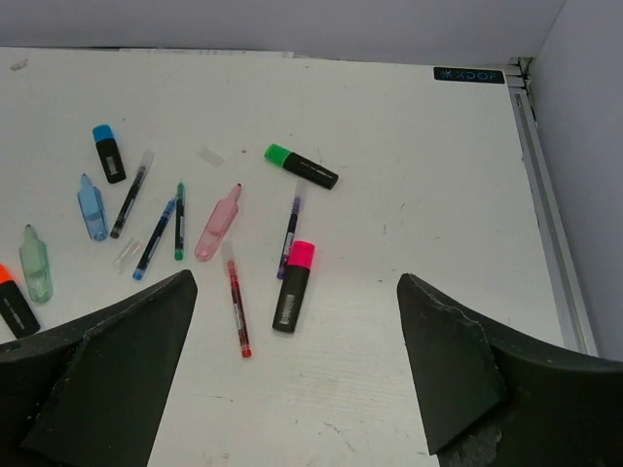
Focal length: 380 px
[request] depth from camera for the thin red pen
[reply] 41.5 cm
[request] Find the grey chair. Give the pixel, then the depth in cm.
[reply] I'd need a view that shows the grey chair, and this one doesn't.
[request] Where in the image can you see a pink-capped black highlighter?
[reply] 291,295
